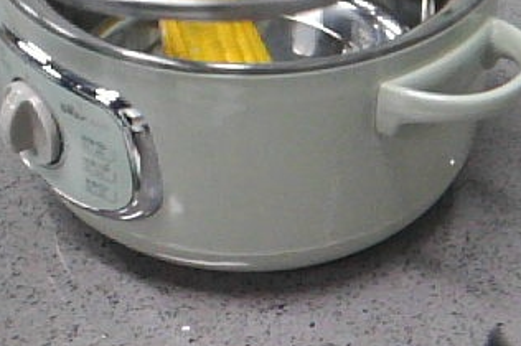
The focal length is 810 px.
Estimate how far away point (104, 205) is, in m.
0.36
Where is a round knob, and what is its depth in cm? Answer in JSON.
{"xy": [28, 127], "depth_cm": 35.5}
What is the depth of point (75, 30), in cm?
32.1
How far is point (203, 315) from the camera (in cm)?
38.9
